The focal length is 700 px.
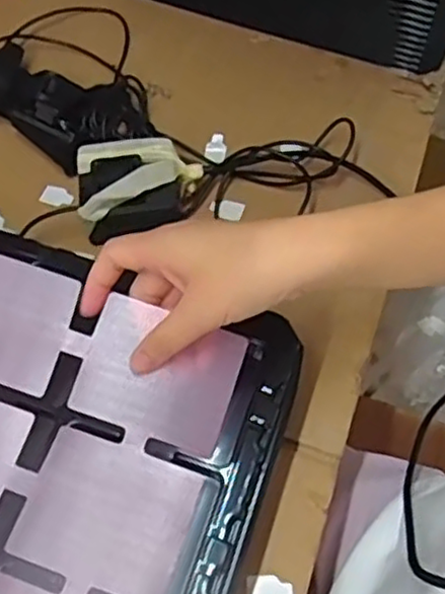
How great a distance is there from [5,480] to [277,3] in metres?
0.480

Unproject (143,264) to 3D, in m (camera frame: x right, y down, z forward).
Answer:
(-0.045, -0.019, 0.401)

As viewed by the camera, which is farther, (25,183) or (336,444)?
(25,183)

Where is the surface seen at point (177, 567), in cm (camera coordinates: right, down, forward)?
(-2.4, 14.4, 38.9)

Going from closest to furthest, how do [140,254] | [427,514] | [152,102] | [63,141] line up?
[140,254]
[427,514]
[63,141]
[152,102]

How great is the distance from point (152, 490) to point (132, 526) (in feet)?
0.071

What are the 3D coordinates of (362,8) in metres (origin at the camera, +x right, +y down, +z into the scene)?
(0.125, -0.258, 0.610)

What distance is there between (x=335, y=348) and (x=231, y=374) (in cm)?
13.1

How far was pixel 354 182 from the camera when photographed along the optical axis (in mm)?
587

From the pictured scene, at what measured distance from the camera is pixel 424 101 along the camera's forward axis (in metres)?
0.628

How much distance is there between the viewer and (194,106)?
0.650 m

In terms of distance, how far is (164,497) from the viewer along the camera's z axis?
404 millimetres

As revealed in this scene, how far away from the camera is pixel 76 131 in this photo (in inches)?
23.11

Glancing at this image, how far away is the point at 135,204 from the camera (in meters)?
0.542

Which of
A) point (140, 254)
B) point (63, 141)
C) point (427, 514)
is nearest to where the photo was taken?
point (140, 254)

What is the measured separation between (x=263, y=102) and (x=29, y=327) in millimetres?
340

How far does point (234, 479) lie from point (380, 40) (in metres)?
0.433

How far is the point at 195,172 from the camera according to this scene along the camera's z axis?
0.572m

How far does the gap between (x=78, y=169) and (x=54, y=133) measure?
5.6cm

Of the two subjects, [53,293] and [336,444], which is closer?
[53,293]

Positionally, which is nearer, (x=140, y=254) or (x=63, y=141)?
(x=140, y=254)

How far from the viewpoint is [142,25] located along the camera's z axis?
681 mm

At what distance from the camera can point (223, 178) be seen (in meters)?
0.588
